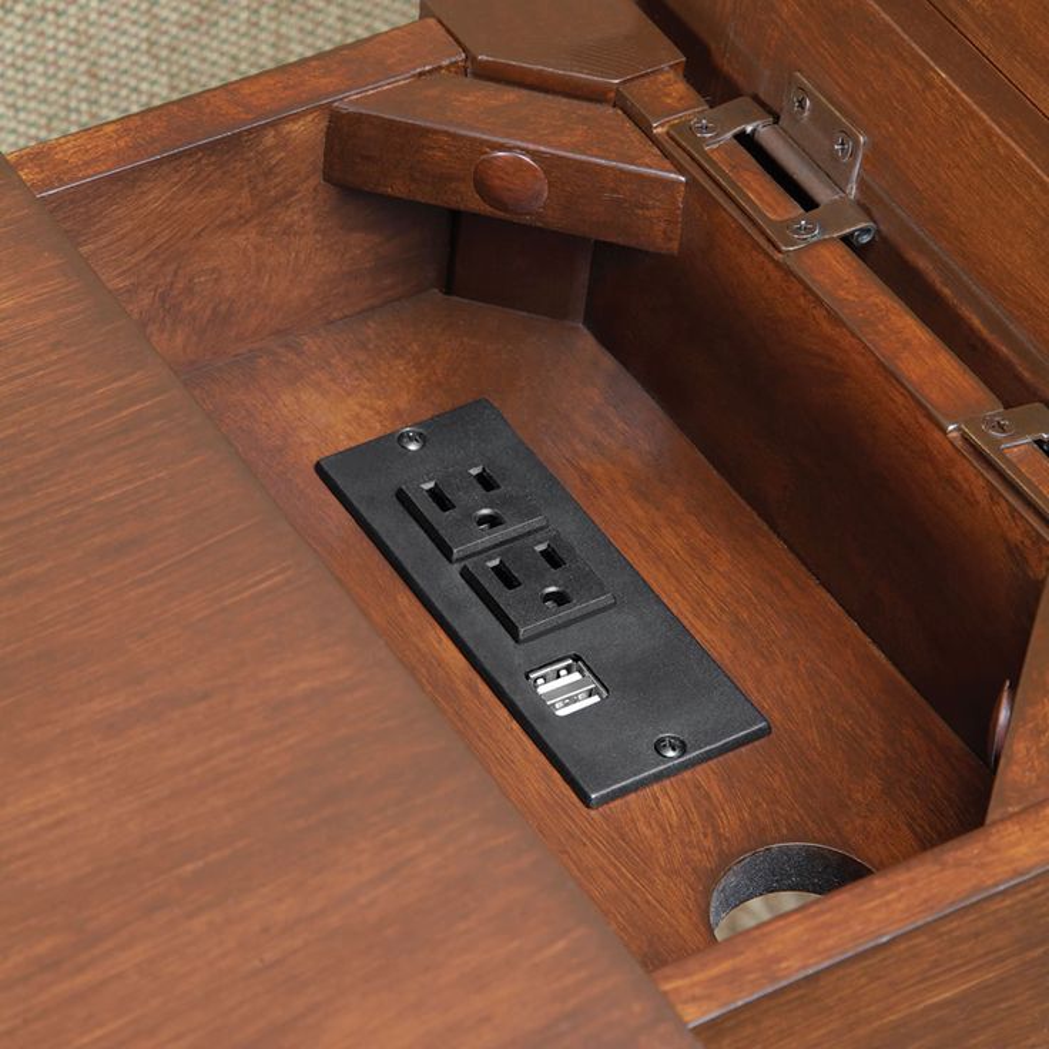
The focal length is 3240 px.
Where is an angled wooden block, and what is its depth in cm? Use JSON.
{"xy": [508, 158], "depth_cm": 86.2}
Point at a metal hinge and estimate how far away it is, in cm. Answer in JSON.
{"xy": [797, 154], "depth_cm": 85.1}
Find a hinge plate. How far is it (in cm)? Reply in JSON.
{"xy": [774, 230], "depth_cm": 83.1}
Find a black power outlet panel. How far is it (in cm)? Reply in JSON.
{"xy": [540, 602], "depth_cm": 82.6}
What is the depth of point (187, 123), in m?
0.84
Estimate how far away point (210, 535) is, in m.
0.68
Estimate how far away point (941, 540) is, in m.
0.80
